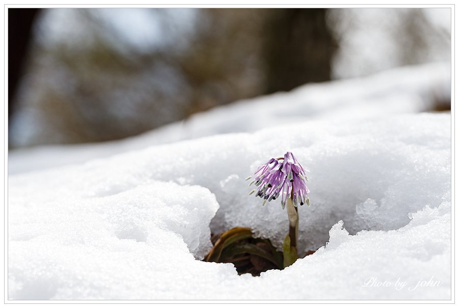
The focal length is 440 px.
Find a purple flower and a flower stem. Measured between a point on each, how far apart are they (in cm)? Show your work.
Purple flower: at (281, 181), depth: about 27.5 cm
Flower stem: at (292, 222), depth: about 29.2 cm
Offset across the image: about 3.0 cm
Depth offset = 29.2 - 27.5 = 1.7 cm
Straight-line distance = sqrt(offset across the image^2 + depth offset^2) = sqrt(3.0^2 + 1.7^2) = 3.4 cm
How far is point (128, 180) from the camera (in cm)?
35.8
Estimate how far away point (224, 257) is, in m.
0.312
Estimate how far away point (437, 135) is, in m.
0.356
